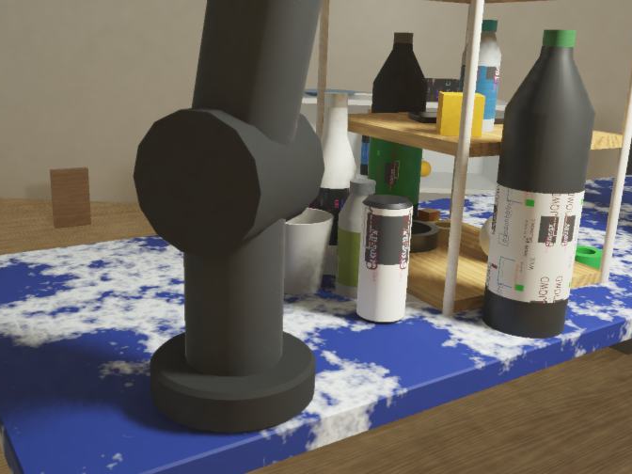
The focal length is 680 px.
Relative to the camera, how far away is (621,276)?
93.1 cm

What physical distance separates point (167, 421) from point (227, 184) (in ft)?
0.657

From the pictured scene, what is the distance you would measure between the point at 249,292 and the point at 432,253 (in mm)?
477

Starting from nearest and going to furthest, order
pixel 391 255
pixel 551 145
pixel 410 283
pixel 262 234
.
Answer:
pixel 262 234, pixel 551 145, pixel 391 255, pixel 410 283

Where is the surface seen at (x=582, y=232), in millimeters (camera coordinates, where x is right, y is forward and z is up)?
(447, 1147, 7)

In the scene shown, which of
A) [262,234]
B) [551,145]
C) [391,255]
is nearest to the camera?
[262,234]

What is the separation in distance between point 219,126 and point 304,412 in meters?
0.244

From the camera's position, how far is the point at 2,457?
1.695m

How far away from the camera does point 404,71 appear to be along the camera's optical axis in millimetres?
1062

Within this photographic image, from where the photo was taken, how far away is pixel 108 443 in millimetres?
504

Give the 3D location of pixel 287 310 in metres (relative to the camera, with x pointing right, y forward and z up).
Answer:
(-0.032, 0.766, -0.083)

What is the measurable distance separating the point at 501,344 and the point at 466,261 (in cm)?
23.0

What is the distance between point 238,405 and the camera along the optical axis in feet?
1.682

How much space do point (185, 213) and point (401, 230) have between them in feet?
0.933

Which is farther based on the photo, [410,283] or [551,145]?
[410,283]

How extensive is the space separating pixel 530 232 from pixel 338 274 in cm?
23.4

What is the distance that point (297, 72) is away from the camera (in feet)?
1.591

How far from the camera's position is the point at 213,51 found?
0.472m

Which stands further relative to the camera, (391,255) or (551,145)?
(391,255)

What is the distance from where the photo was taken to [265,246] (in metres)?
0.518

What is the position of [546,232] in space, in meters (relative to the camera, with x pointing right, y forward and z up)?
(0.232, 0.686, 0.004)

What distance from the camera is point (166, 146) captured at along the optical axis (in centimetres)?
48.4
